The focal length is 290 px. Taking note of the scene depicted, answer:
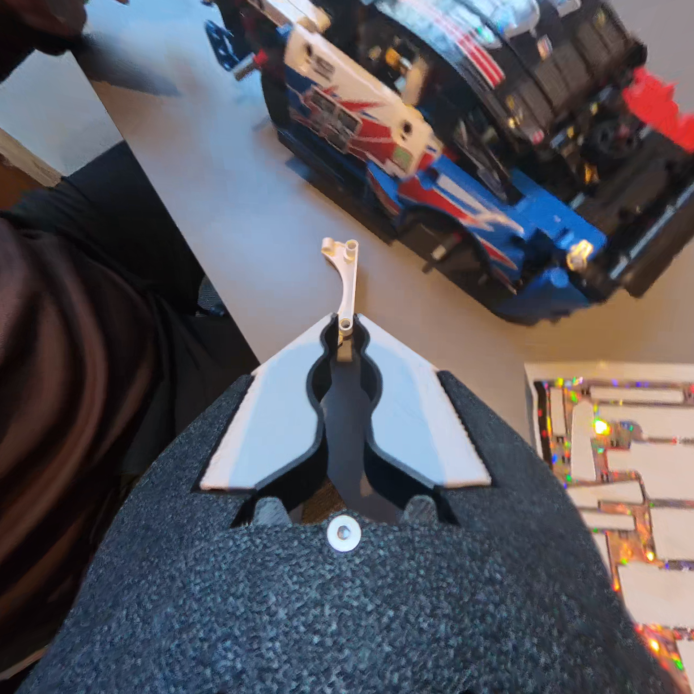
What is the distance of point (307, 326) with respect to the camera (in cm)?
17.6

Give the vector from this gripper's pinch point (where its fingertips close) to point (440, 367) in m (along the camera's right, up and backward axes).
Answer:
(0.053, -0.025, -0.011)

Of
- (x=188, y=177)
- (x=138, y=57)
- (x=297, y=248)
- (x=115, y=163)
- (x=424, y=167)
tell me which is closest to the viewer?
(x=424, y=167)

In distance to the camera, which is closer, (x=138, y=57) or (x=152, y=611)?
(x=152, y=611)

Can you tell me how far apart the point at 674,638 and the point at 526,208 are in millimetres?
195

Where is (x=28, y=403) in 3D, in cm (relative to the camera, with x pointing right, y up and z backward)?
(-20.4, -3.6, -18.7)

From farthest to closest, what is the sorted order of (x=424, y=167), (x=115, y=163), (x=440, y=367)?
(x=115, y=163) > (x=440, y=367) > (x=424, y=167)

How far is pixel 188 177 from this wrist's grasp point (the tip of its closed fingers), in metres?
0.166

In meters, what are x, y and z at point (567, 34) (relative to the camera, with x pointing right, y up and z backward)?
(0.089, 0.126, -0.117)

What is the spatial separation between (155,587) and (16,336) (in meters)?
0.237

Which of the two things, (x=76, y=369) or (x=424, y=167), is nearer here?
(x=424, y=167)

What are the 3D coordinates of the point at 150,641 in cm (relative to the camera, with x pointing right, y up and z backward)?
(-2.7, -4.0, -4.0)

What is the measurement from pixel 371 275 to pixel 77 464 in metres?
0.245

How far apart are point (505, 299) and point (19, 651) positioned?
17.58 inches

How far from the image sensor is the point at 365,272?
18.1cm

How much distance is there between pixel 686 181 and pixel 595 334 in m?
0.074

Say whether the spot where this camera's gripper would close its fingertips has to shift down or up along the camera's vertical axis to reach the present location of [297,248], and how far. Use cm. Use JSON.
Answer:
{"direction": "up", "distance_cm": 5.0}

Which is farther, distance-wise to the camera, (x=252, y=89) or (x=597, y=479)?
(x=252, y=89)

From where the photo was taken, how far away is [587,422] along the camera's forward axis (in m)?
0.148

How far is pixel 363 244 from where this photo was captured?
185 millimetres

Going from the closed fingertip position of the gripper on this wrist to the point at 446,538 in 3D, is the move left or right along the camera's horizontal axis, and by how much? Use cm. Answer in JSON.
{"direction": "right", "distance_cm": 1.8}

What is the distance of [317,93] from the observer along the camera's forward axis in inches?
5.91

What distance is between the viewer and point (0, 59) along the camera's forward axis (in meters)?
0.247

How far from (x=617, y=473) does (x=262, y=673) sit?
0.178m

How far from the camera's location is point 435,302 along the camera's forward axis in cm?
17.2

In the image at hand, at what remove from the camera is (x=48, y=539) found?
208 millimetres

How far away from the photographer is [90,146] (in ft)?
3.779
